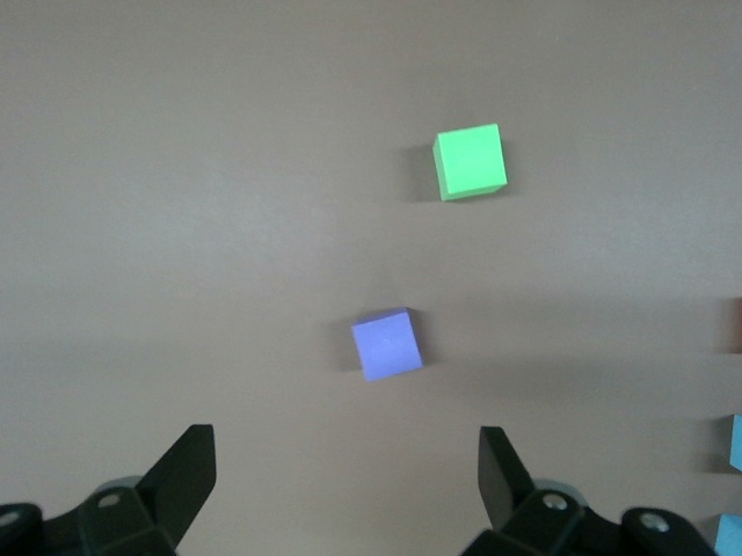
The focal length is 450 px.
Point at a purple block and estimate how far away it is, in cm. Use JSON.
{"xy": [385, 336], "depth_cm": 46.3}
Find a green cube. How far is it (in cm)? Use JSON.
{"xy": [470, 165], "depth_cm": 44.8}
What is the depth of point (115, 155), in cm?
52.2
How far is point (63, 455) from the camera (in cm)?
54.5
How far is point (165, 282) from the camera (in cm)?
52.8
